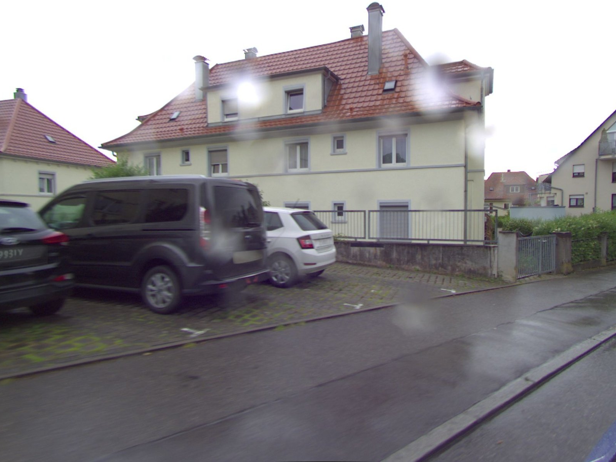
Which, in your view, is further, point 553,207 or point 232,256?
point 553,207

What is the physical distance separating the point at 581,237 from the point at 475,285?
6.32m

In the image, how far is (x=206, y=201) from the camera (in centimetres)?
505

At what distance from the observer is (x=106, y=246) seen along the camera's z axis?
539cm

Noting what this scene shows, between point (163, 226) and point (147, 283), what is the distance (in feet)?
2.62

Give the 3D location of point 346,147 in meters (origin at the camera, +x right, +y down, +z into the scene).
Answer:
(1.58, -3.31, 15.58)

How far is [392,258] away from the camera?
413 inches

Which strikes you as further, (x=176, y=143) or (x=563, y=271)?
(x=176, y=143)

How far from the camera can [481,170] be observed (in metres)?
15.7

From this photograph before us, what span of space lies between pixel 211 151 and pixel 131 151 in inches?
206

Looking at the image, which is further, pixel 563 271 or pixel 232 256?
pixel 563 271

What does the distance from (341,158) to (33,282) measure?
41.8 ft

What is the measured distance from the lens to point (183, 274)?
16.3 ft

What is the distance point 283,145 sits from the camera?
16860mm

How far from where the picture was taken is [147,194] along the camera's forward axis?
5302 mm

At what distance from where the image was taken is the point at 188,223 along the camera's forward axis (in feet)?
16.3

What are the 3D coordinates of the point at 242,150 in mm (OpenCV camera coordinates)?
(-3029, -3582, 17821)

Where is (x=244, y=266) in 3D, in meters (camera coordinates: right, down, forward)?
(-0.89, 0.49, 5.49)

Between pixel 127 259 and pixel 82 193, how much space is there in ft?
4.67

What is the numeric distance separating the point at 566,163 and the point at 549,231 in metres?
30.2

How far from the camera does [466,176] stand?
45.8ft

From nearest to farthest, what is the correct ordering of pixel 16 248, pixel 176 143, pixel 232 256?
pixel 16 248
pixel 232 256
pixel 176 143

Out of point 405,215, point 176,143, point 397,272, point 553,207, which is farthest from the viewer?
point 553,207
